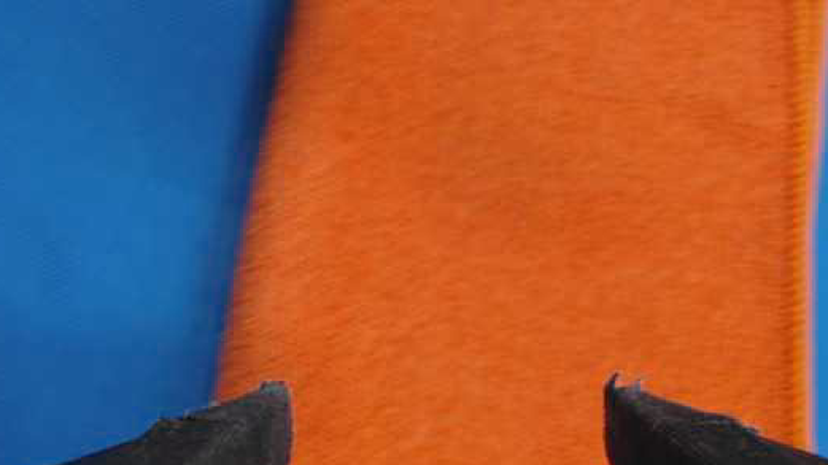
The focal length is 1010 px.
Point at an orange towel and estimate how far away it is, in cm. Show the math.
Location: (523, 199)
Endpoints: (230, 317), (805, 341)
Apparent span = √((805 − 230)² + (341 − 317)²) = 576 px
True span ≈ 14.0 cm
Distance = focal length × true span / apparent span = 1010 × 14.0 / 576 = 24.5 cm
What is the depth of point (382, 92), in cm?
23.4
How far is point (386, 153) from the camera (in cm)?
23.2
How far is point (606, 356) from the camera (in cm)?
23.5
